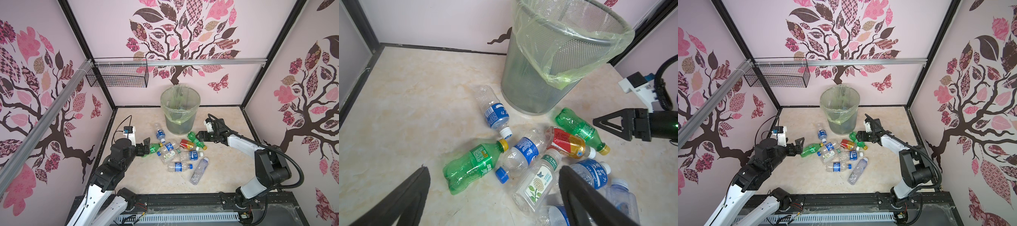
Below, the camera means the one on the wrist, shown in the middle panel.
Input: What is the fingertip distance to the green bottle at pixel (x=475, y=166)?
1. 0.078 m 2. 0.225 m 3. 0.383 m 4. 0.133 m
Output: 2. 0.225 m
